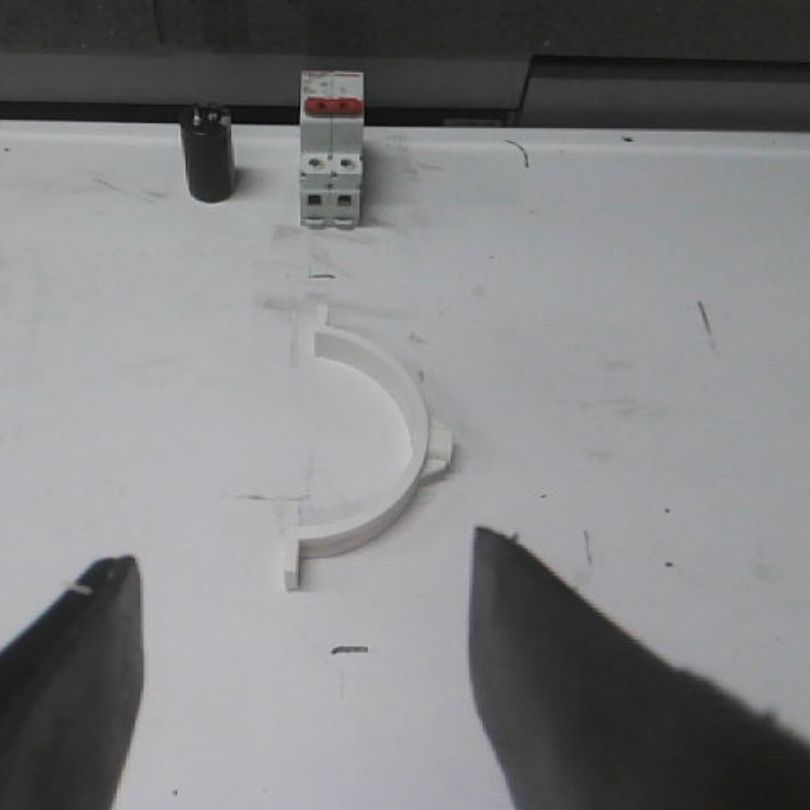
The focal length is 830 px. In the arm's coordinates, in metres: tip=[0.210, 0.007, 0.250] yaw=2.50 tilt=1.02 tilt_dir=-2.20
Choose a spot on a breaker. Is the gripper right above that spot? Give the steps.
Breaker: pixel (331, 97)
Where the gripper would land: below the picture
Gap right in the picture ≈ 0.012 m
Gap up in the picture ≈ 0.360 m
Picture right, in the arm's axes = (cos(yaw), sin(yaw)) = (cos(2.50), sin(2.50)) = (-0.801, 0.598)
Picture up, in the arm's axes = (-sin(yaw), cos(yaw)) = (-0.598, -0.801)
Move = gap right × picture right + gap up × picture up = 0.012 × (-0.801, 0.598) + 0.360 × (-0.598, -0.801) = (-0.225, -0.281) m
New position = tip + move = (0.210, 0.007) + (-0.225, -0.281) = (-0.015, -0.274) m
Length of the move = √((-0.225)² + (-0.281)²) = 0.360 m
Lined up (within 0.02 m)? 0.360 ≥ 0.02, so no
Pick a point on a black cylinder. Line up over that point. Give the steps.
Black cylinder: pixel (205, 122)
Where the gripper would land: below the picture
Gap right in the picture ≈ -0.060 m
Gap up in the picture ≈ 0.365 m
Picture right, in the arm's axes = (cos(yaw), sin(yaw)) = (cos(2.50), sin(2.50)) = (-0.801, 0.598)
Picture up, in the arm's axes = (-sin(yaw), cos(yaw)) = (-0.598, -0.801)
Move = gap right × picture right + gap up × picture up = -0.060 × (-0.801, 0.598) + 0.365 × (-0.598, -0.801) = (-0.170, -0.328) m
New position = tip + move = (0.210, 0.007) + (-0.170, -0.328) = (0.040, -0.321) m
Length of the move = √((-0.170)² + (-0.328)²) = 0.369 m
Already lined up (within 0.02 m)? 0.369 ≥ 0.02, so no
